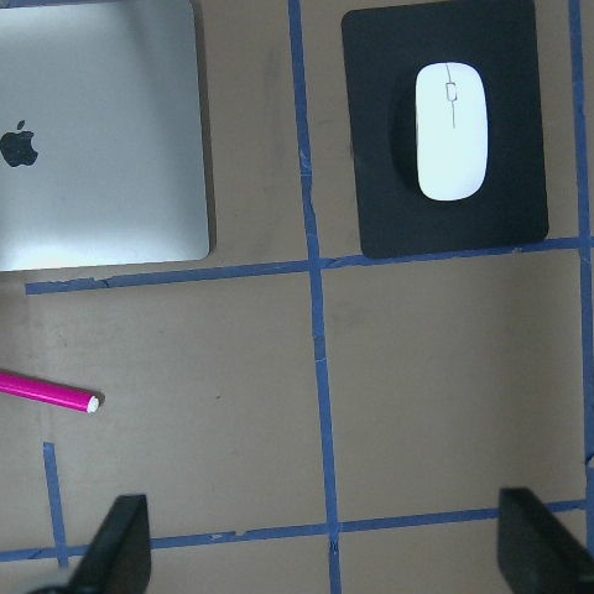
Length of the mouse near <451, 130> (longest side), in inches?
The true length of the mouse near <451, 130>, not its pixel size, is 4.4 inches.
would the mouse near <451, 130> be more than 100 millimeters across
no
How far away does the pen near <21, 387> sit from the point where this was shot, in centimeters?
The pen near <21, 387> sits 49.4 centimeters from the camera.
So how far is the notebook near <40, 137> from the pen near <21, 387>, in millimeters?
Measured point to point, the notebook near <40, 137> and the pen near <21, 387> are 212 millimeters apart.
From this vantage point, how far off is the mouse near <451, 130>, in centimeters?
Along the camera's viewing axis, the mouse near <451, 130> is 46.9 centimeters out.
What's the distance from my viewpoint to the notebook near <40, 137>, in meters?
Relative to the camera, the notebook near <40, 137> sits at a depth of 0.479 meters.
